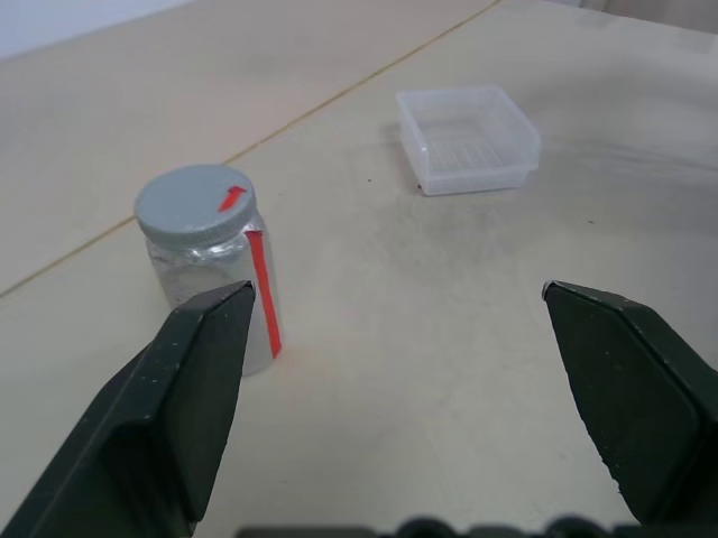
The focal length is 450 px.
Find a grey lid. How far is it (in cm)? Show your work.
Location: (181, 213)
Edge pixels: (136, 215), (255, 198)
Size in pixels = √((255 − 136)² + (215 − 198)²) = 120 px
Real size ≈ 4.7 cm
Distance from the camera = focal length × real size / size in pixels = 450 × 4.7 / 120 = 17.6 cm
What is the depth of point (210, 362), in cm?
7.4
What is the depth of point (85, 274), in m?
0.298
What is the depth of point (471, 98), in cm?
40.6
